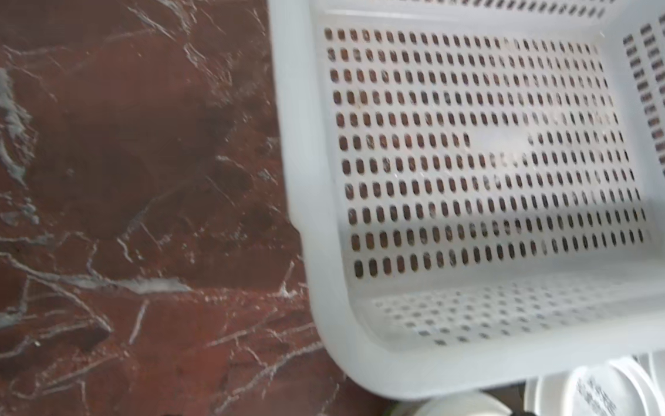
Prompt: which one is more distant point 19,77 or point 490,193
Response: Probably point 490,193.

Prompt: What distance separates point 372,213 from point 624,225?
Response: I'd say 0.211 meters.

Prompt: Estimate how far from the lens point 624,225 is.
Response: I'd estimate 0.306 meters.

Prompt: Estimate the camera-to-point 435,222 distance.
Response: About 0.267 meters from the camera.

